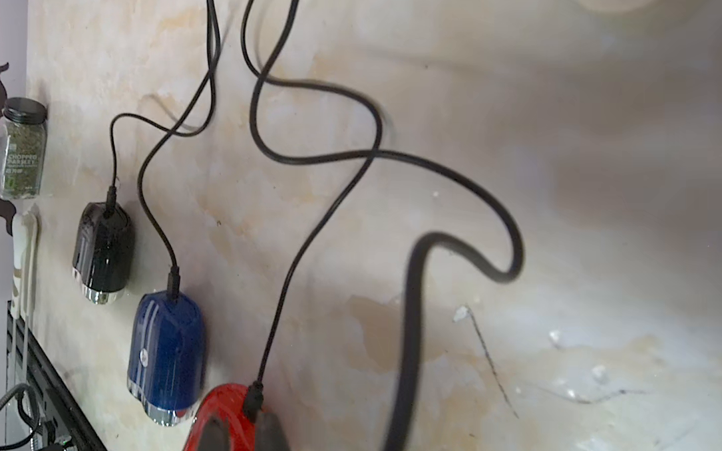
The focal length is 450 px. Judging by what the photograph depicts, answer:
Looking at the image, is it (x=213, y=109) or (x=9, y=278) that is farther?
(x=9, y=278)

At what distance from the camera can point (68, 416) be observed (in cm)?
42.0

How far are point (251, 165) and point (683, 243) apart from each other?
0.561ft

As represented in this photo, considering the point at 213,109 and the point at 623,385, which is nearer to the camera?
the point at 623,385

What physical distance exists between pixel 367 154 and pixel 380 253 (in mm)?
39

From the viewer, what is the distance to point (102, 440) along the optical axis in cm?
38.2

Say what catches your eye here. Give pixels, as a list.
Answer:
- black cable (410,358)

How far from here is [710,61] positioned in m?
0.135

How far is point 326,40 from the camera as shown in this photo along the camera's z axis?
0.659 feet

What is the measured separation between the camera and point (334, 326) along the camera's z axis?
0.211m

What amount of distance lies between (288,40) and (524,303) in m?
0.146

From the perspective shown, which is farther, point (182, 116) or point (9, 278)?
point (9, 278)

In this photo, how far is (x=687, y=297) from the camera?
143mm

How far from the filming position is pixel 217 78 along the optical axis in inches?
9.74

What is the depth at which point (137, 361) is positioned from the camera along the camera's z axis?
261mm

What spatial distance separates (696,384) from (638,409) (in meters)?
0.015

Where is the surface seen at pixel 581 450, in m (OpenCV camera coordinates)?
(0.062, 0.062, 0.161)

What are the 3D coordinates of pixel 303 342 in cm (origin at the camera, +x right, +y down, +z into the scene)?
(-3.0, 5.2, 22.3)
